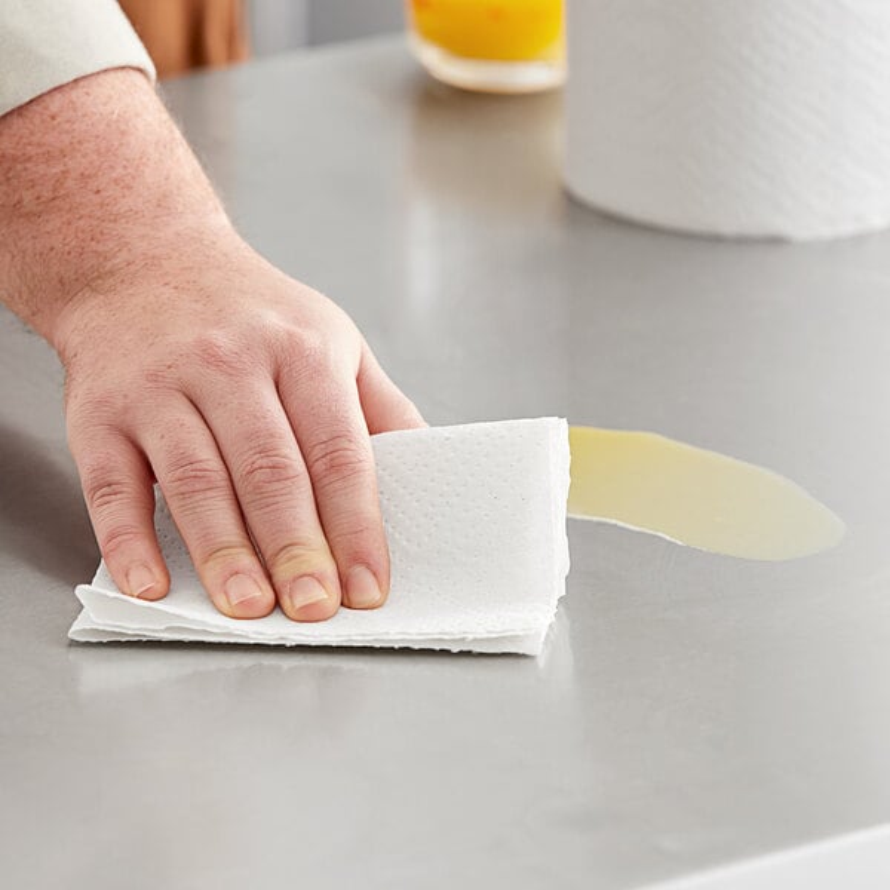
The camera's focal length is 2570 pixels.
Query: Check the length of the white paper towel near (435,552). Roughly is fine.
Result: 143 mm
